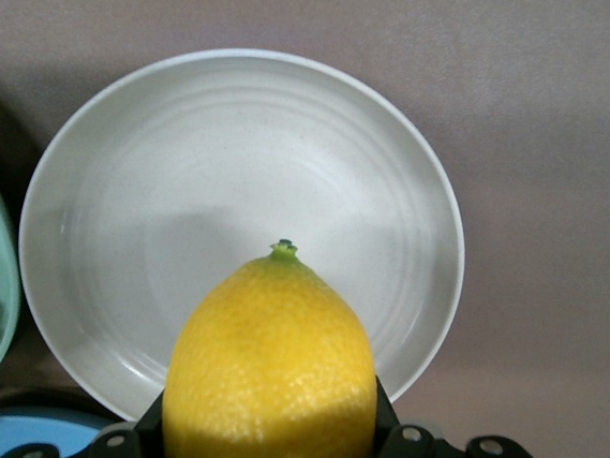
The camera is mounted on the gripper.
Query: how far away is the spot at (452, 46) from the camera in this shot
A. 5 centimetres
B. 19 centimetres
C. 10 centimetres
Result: B. 19 centimetres
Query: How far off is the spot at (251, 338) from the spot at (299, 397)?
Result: 2 centimetres
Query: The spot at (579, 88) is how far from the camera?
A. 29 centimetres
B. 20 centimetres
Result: B. 20 centimetres
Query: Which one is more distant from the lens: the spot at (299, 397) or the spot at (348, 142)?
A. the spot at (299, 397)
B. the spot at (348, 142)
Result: B. the spot at (348, 142)
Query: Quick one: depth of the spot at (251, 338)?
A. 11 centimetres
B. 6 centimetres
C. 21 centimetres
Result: A. 11 centimetres
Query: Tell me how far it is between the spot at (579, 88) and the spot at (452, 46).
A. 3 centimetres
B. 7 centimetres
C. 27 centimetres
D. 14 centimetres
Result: B. 7 centimetres
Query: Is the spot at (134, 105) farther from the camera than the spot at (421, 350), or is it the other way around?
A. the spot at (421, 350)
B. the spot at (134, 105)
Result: A. the spot at (421, 350)
